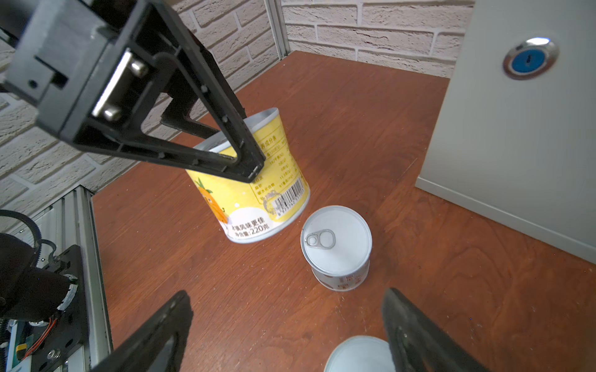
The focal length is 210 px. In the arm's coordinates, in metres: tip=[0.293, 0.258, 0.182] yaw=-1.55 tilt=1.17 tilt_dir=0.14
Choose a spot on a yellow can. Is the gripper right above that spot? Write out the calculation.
Yellow can: pixel (255, 208)
Going straight down, the gripper lands at: (327, 337)
Error right in the picture ≈ -0.018 m
Error up in the picture ≈ 0.050 m
Picture right, in the arm's axes = (cos(yaw), sin(yaw)) = (cos(-1.55), sin(-1.55)) = (0.021, -1.000)
Picture up, in the arm's axes = (-sin(yaw), cos(yaw)) = (1.000, 0.021)
Move = error right × picture right + error up × picture up = -0.018 × (0.021, -1.000) + 0.050 × (1.000, 0.021) = (0.050, 0.019) m
Goal = tip + move = (0.293, 0.258) + (0.050, 0.019) = (0.343, 0.277) m
Length of the move = √(0.050² + 0.019²) = 0.053 m
Lined up (within 0.02 m)? 0.053 ≥ 0.02, so no
